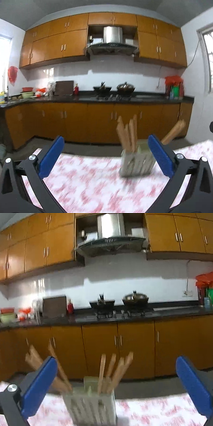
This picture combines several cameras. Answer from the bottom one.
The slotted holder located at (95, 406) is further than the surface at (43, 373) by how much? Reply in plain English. It's 0.21 metres deeper.
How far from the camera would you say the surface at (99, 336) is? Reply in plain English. It's about 1.47 metres away.
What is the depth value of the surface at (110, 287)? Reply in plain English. Somewhere near 1.93 metres.
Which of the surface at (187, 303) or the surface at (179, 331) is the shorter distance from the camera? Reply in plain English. The surface at (179, 331) is closer.
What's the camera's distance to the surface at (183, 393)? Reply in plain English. It's roughly 1.14 metres from the lens.
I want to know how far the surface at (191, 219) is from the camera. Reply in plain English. I'd estimate 1.27 metres.
